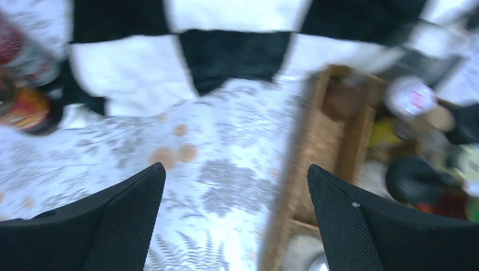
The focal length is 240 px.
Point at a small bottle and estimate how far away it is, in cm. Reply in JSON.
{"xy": [30, 113], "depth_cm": 30.4}
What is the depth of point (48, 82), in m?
0.35
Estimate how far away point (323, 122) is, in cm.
42.0
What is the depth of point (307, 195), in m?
0.39
